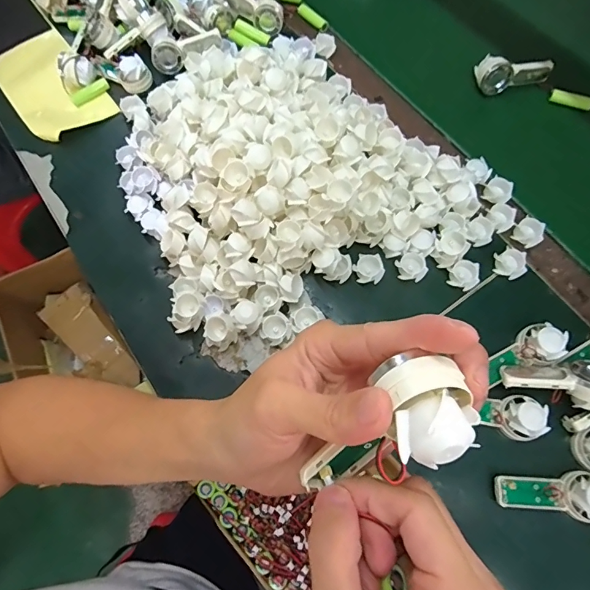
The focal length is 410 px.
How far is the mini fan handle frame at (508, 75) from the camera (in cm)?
51.7
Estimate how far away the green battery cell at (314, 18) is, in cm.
56.8
